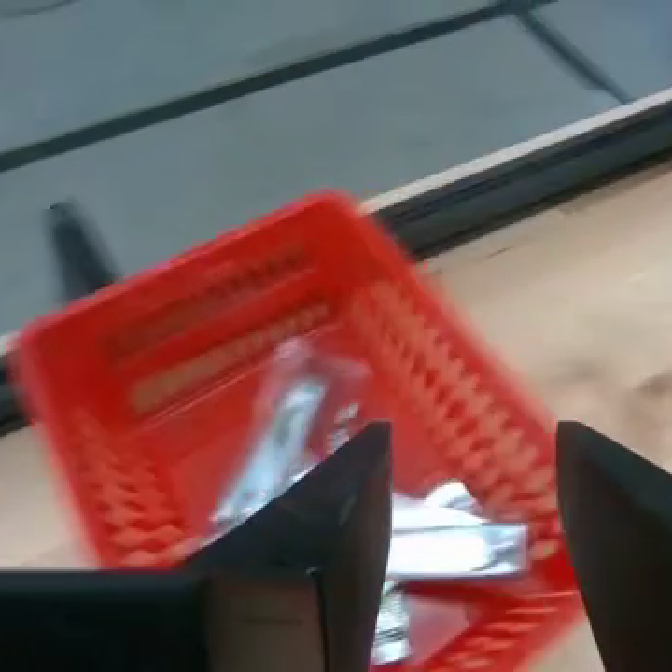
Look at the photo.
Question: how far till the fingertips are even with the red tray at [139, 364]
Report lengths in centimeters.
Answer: approximately 9.0 cm

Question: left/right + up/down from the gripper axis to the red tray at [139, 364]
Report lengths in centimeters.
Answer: left: 10.7 cm, down: 2.1 cm

